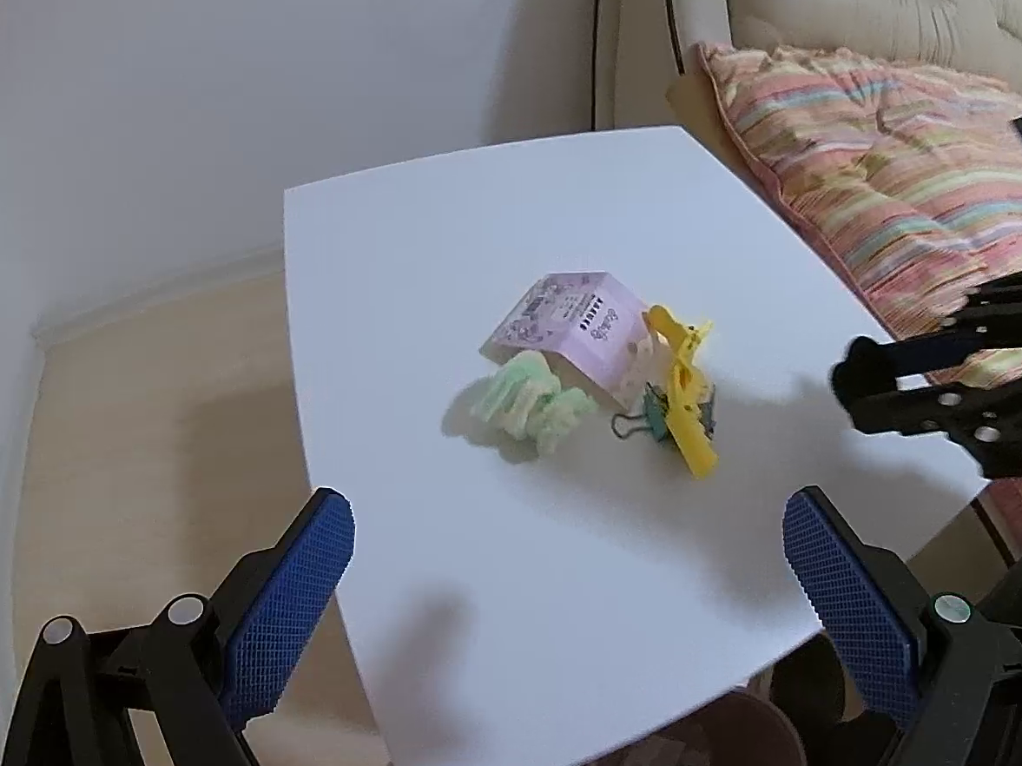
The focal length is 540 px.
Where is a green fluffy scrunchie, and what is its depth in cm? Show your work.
Location: (529, 401)
Edge pixels: (494, 374), (566, 436)
Apparent size = sqrt((566 - 494)**2 + (436 - 374)**2) = 95 px
Real size ~ 4.0 cm
Depth = focal length * real size / apparent size = 540 * 4.0 / 95 = 22.7 cm
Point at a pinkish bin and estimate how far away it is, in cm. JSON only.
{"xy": [781, 736], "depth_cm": 37.8}
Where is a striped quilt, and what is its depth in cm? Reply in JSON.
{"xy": [911, 171], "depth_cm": 53.8}
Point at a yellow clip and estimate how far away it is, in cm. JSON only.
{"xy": [685, 388], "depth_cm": 24.0}
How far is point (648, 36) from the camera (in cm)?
72.0
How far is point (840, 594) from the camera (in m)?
0.081
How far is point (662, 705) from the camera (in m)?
0.169
